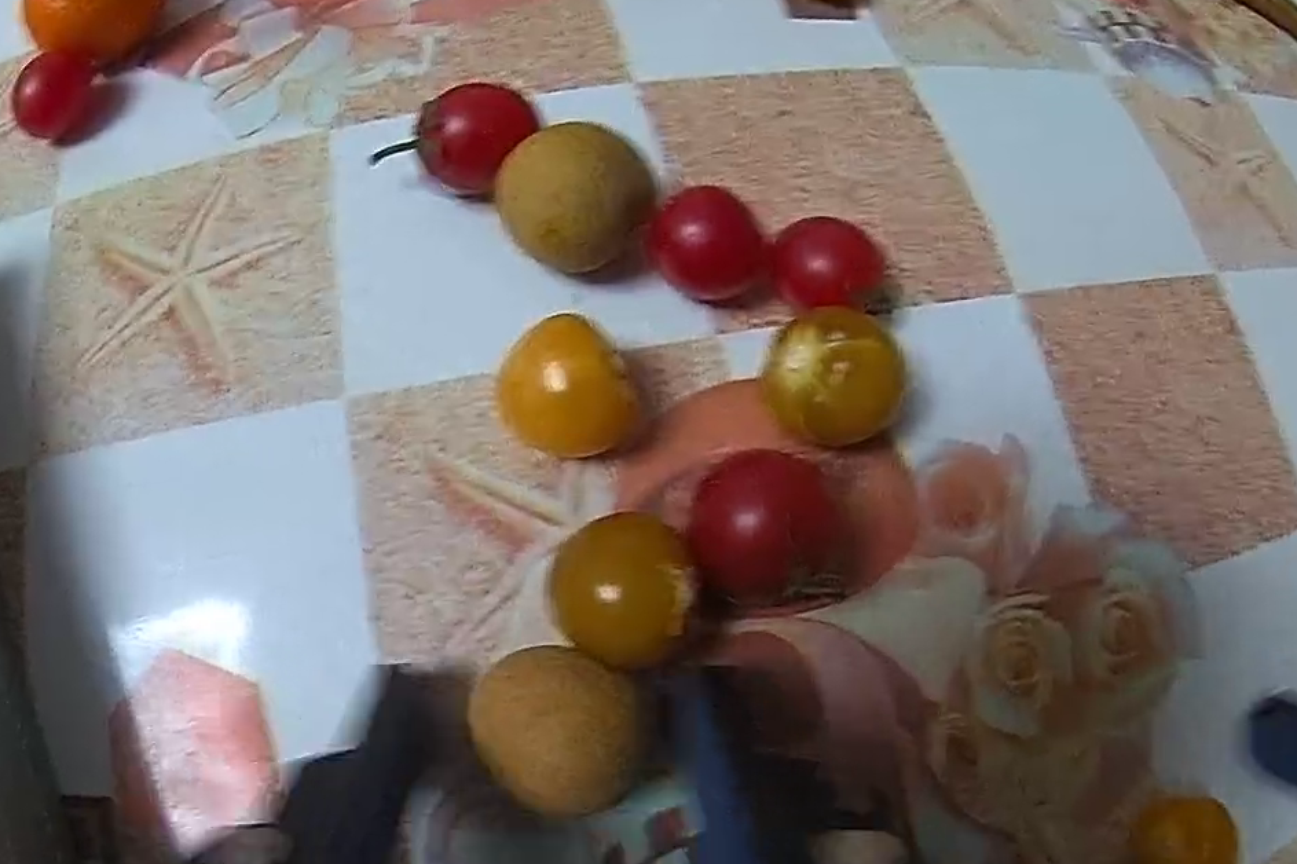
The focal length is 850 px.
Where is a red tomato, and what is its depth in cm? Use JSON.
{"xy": [761, 526], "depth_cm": 11.7}
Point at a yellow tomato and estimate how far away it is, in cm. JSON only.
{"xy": [623, 592], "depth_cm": 11.2}
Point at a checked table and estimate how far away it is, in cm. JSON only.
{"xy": [820, 110], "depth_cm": 16.6}
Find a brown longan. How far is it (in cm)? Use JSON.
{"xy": [561, 732], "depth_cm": 10.6}
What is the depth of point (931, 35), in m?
0.176
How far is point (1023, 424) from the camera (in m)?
0.141
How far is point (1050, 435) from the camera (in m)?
0.141
